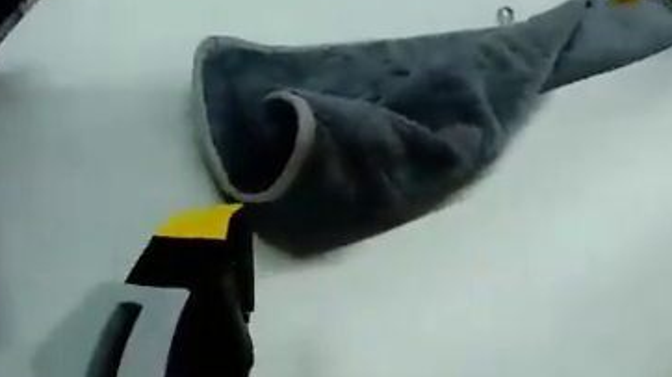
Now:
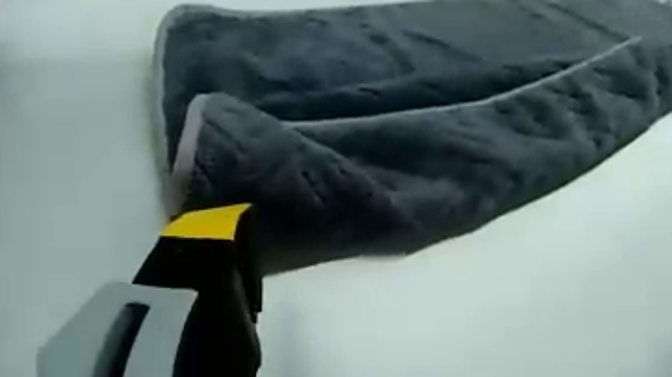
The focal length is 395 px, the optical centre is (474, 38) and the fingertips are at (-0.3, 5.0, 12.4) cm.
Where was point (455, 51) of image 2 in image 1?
[474, 84]
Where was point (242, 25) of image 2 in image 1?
[268, 59]
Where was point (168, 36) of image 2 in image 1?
[203, 67]
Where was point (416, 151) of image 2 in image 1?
[436, 173]
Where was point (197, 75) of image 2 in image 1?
[233, 107]
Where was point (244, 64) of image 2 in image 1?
[275, 96]
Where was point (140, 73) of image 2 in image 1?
[176, 102]
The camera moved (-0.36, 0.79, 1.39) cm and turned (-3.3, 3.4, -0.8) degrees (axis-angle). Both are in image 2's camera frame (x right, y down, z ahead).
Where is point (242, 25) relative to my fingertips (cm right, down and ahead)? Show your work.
Match in image 1: (268, 59)
Lens distortion: too large to triangulate
Estimated depth: about 27.8 cm
Right of the camera: about -18.6 cm
Down from the camera: about -1.1 cm
Offset = (right, down, depth) - fingertips = (-18.6, -1.1, 27.8) - (-0.3, 5.0, 12.4) = (-18.3, -6.1, 15.4) cm
Would the fingertips close on that exact spot? no
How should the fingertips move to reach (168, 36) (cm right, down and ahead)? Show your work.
Match in image 1: (203, 67)
Lens distortion: too large to triangulate
Estimated depth: about 22.2 cm
Right of the camera: about -22.1 cm
Down from the camera: about -0.2 cm
Offset = (right, down, depth) - fingertips = (-22.1, -0.2, 22.2) - (-0.3, 5.0, 12.4) = (-21.8, -5.2, 9.8) cm
Would the fingertips close on that exact spot? no
